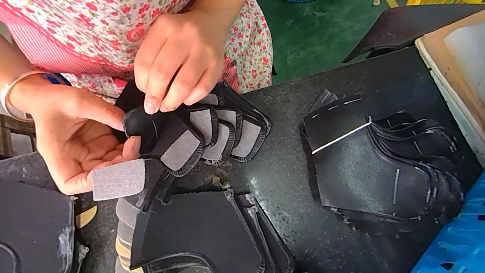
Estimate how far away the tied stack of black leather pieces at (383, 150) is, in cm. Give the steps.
Edges: (313, 157), (462, 157)
True size ≈ 16.2 cm
Size in the image = 462 - 313 = 149 px
Focal length ≈ 220 px
Depth = focal length * true size / size in the image = 220 * 16.2 / 149 = 23.9 cm
